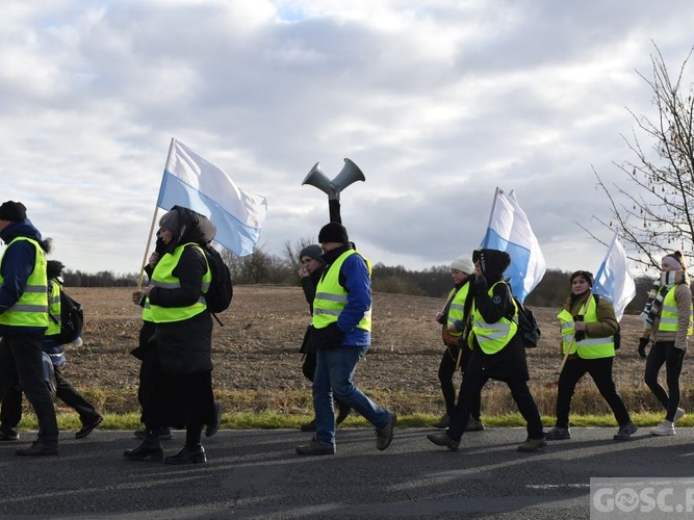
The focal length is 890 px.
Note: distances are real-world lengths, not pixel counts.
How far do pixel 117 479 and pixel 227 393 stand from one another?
7561mm

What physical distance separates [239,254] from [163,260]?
10.7 ft

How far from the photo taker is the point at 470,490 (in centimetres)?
629

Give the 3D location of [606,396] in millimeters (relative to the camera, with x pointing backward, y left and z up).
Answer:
(-9104, -2633, -1391)

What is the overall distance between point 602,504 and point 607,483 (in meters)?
0.76

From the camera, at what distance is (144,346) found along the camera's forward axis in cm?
756

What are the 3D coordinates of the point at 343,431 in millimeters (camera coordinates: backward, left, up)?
(-8938, 32, -1717)

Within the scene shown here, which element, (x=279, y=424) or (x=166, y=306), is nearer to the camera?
(x=166, y=306)

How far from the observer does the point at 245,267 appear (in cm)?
6930

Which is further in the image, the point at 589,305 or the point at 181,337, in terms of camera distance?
the point at 589,305

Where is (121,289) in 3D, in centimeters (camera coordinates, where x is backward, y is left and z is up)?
(-4881, 1243, -163)

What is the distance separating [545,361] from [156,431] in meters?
17.2

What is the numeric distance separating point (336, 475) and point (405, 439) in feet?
6.31

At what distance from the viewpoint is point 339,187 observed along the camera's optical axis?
9.66 meters

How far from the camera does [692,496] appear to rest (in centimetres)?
620

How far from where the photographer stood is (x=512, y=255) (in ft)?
35.7

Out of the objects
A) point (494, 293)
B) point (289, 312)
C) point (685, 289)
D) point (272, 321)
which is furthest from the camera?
point (289, 312)

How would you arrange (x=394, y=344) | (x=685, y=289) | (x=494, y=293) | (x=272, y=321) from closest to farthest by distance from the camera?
(x=494, y=293)
(x=685, y=289)
(x=394, y=344)
(x=272, y=321)

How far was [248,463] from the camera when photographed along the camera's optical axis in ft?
23.3

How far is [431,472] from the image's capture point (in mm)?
6896

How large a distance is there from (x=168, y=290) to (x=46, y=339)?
6.75 feet

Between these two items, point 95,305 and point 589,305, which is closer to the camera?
point 589,305

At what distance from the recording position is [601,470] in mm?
7112
